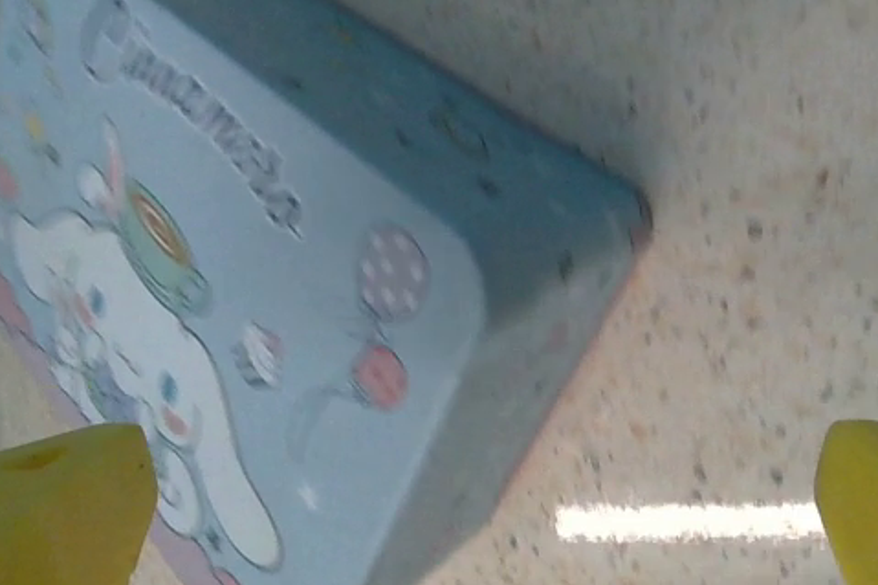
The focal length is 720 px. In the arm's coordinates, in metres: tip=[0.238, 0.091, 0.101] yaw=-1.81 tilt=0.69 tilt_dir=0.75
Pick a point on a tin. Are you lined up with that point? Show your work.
Tin: pixel (250, 294)
Where the gripper would land if lowered vertically: (707, 301)
Gap right in the image ≈ -0.068 m
Gap up in the image ≈ 0.009 m
Image right, in the arm's axes = (cos(yaw), sin(yaw)) = (cos(-1.81), sin(-1.81)) = (-0.237, -0.972)
Image up, in the arm's axes = (-sin(yaw), cos(yaw)) = (0.972, -0.237)
Move = gap right * image right + gap up * image up = -0.068 * (-0.237, -0.972) + 0.009 * (0.972, -0.237) = (0.025, 0.064) m
Target = tip + move = (0.238, 0.091) + (0.025, 0.064) = (0.263, 0.155) m
Length of the move = sqrt(0.025^2 + 0.064^2) = 0.069 m
Lined up (within 0.02 m)? 0.069 >= 0.02, so no
